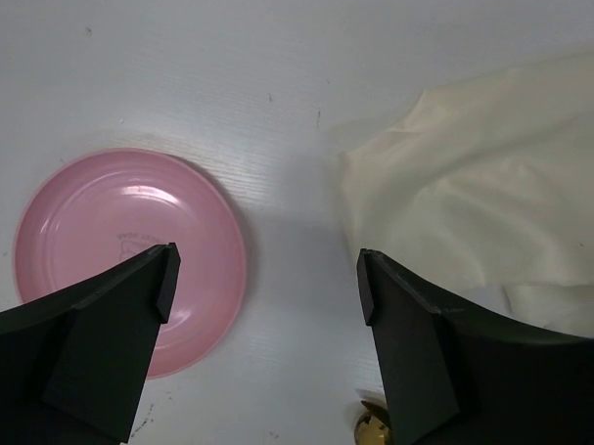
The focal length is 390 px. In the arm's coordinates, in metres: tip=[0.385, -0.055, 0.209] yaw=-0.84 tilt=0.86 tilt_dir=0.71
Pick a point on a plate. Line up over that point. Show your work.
Plate: at (120, 200)
Spot straight below the gripper: (271, 227)
Error right in the image ~ -0.134 m
Error up in the image ~ 0.023 m
Image right, in the arm's axes = (cos(yaw), sin(yaw)) = (cos(-0.84), sin(-0.84)) = (0.667, -0.745)
Image up, in the arm's axes = (-sin(yaw), cos(yaw)) = (0.745, 0.667)
Move = error right * image right + error up * image up = -0.134 * (0.667, -0.745) + 0.023 * (0.745, 0.667) = (-0.072, 0.115) m
New position = tip + move = (0.385, -0.055) + (-0.072, 0.115) = (0.313, 0.060) m
Distance to move = sqrt((-0.072)**2 + 0.115**2) = 0.136 m
Lined up already (within 0.02 m)? 0.136 >= 0.02, so no
